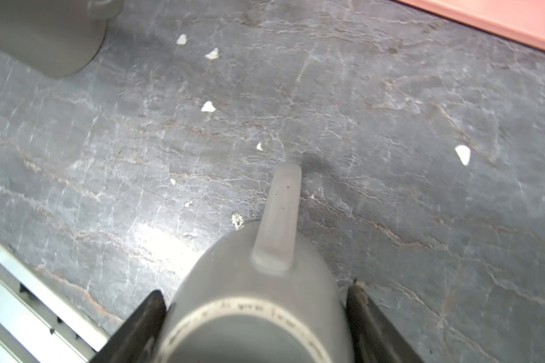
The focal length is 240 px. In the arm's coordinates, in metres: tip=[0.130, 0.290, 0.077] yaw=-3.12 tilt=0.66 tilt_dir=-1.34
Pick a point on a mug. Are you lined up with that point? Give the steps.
Mug: at (30, 9)
Spot straight below the gripper: (267, 267)
Offset right in the picture ≈ -0.145 m
Offset up in the picture ≈ 0.154 m
Picture right, in the arm's axes = (cos(yaw), sin(yaw)) = (cos(-3.12), sin(-3.12)) = (-1.000, -0.022)
Picture up, in the arm's axes = (-sin(yaw), cos(yaw)) = (0.022, -1.000)
Move = offset right × picture right + offset up × picture up = -0.145 × (-1.000, -0.022) + 0.154 × (0.022, -1.000) = (0.148, -0.151) m
New position = tip + move = (0.130, 0.290) + (0.148, -0.151) = (0.278, 0.139) m
Length of the move = √(0.148² + (-0.151)²) = 0.211 m
Lined up (within 0.02 m)? 0.211 ≥ 0.02, so no
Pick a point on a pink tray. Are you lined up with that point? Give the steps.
Pink tray: at (525, 5)
Spot straight below the gripper: (267, 267)
Offset right in the picture ≈ 0.181 m
Offset up in the picture ≈ 0.165 m
Picture right, in the arm's axes = (cos(yaw), sin(yaw)) = (cos(-3.12), sin(-3.12)) = (-1.000, -0.022)
Picture up, in the arm's axes = (-sin(yaw), cos(yaw)) = (0.022, -1.000)
Move = offset right × picture right + offset up × picture up = 0.181 × (-1.000, -0.022) + 0.165 × (0.022, -1.000) = (-0.177, -0.169) m
New position = tip + move = (0.130, 0.290) + (-0.177, -0.169) = (-0.047, 0.121) m
Length of the move = √((-0.177)² + (-0.169)²) = 0.245 m
Lined up (within 0.02 m)? 0.245 ≥ 0.02, so no
